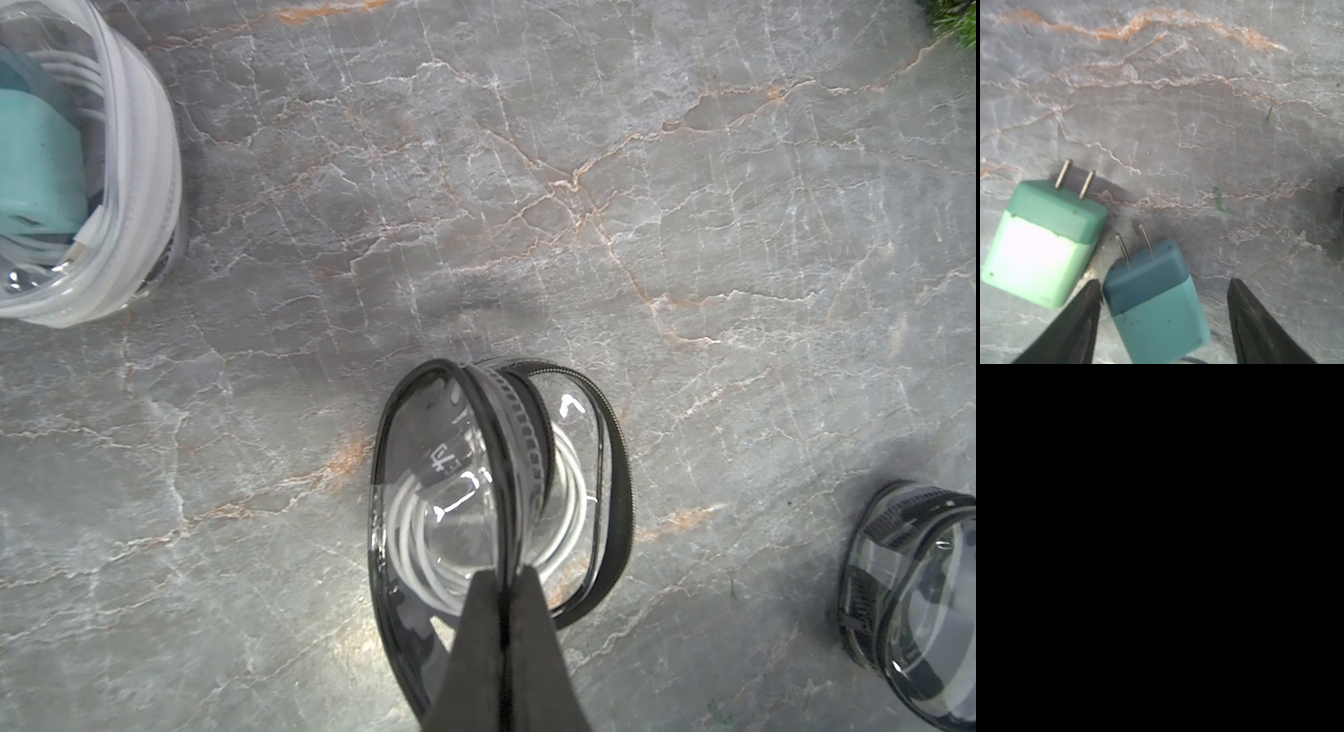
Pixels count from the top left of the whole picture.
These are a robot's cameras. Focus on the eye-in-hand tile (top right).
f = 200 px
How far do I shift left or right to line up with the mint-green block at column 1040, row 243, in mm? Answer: 56 left
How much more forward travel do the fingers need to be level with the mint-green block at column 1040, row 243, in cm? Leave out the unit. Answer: 0.7
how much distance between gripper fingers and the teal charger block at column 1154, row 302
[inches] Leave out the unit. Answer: 0.2
